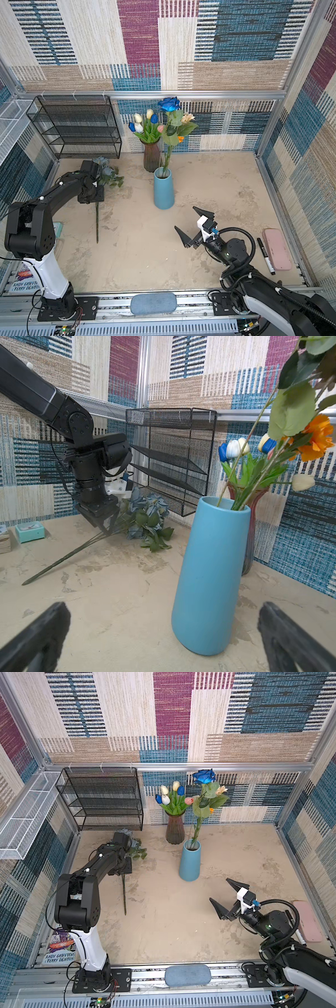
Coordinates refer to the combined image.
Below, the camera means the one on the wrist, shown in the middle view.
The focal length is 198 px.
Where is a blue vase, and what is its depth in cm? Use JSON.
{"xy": [211, 573], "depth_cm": 26.8}
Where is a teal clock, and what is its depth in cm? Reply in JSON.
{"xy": [29, 530], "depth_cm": 53.7}
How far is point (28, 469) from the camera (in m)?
0.67
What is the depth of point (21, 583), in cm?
39.7
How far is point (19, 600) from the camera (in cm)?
35.8
